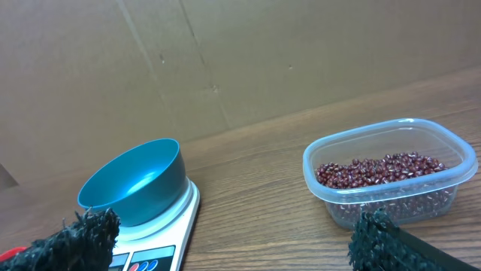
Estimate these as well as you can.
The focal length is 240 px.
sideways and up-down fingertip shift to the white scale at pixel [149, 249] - left by 12.4 cm; down by 21.1 cm
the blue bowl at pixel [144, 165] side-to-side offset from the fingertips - left by 18.0 cm
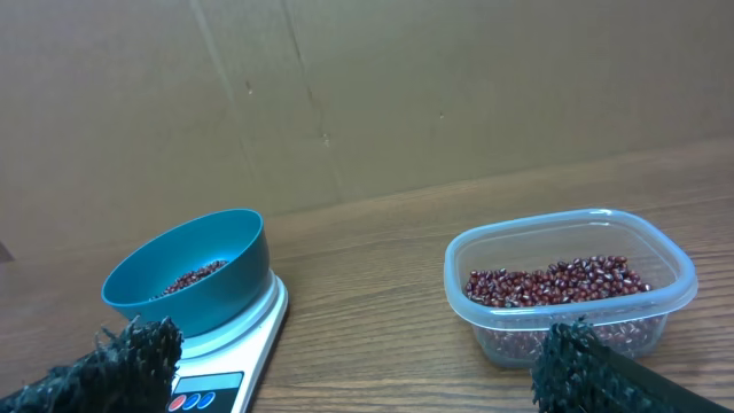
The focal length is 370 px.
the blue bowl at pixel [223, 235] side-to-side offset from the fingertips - left by 17.9 cm
